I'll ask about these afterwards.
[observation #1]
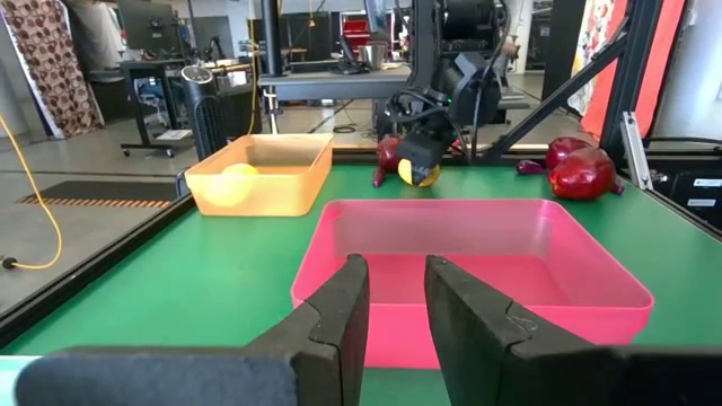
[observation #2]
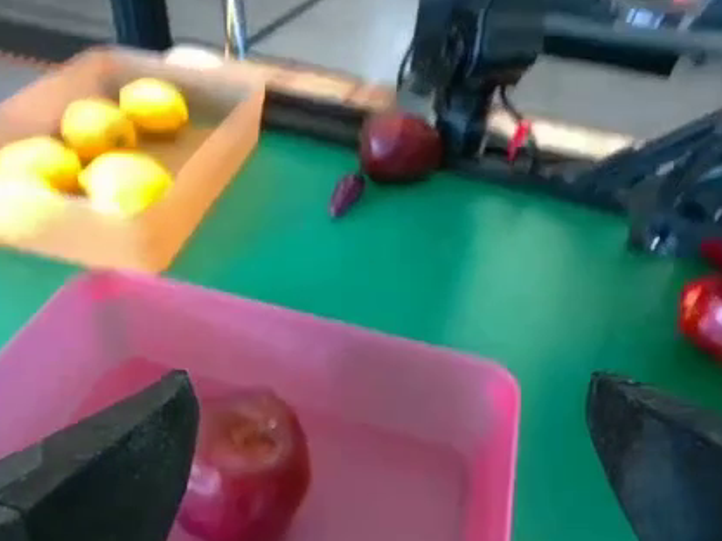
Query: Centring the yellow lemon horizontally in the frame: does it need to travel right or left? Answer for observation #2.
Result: right
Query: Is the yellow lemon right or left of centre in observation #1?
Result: left
